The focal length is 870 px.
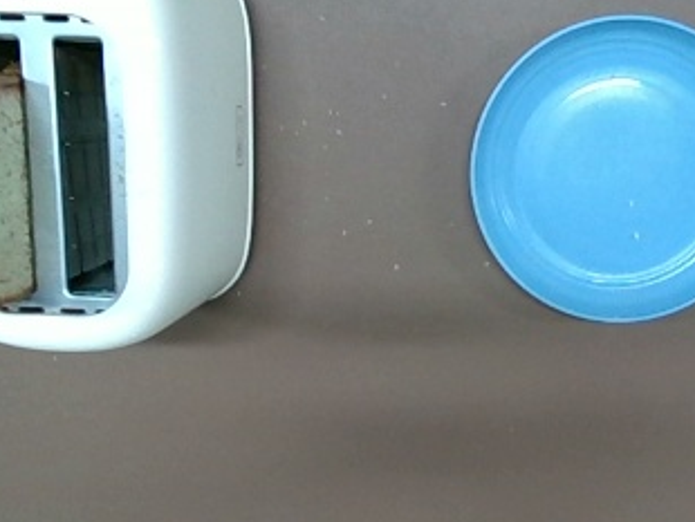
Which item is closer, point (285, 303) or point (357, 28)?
point (357, 28)

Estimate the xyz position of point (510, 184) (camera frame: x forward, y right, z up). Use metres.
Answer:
(0.573, 0.109, 0.051)

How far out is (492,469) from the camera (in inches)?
24.44

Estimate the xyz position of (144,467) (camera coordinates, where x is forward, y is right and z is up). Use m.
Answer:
(0.661, -0.148, -0.153)

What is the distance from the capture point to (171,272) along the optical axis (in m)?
0.470

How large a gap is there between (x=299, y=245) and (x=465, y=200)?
0.391 feet

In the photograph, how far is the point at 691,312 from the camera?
22.79 inches

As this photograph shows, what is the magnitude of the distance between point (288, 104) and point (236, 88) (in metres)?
0.050

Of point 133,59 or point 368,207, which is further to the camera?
point 368,207

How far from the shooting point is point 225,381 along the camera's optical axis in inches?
25.18

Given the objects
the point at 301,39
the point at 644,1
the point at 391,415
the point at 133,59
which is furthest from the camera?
the point at 391,415

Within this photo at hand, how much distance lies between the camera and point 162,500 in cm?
66.4

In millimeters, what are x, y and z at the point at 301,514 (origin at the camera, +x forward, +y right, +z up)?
(649, -33, -188)

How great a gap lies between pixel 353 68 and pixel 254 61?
0.066 meters

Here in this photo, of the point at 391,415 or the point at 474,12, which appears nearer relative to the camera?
the point at 474,12

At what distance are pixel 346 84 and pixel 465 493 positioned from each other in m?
0.304

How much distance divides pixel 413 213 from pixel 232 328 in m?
0.154

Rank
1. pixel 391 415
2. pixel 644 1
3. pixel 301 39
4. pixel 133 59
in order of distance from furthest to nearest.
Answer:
pixel 391 415 → pixel 301 39 → pixel 644 1 → pixel 133 59

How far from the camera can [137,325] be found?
0.469 meters

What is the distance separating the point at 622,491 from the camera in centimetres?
60.9

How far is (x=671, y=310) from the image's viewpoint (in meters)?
0.560

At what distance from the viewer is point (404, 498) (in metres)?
0.635

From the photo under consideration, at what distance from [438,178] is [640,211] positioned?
0.138 metres
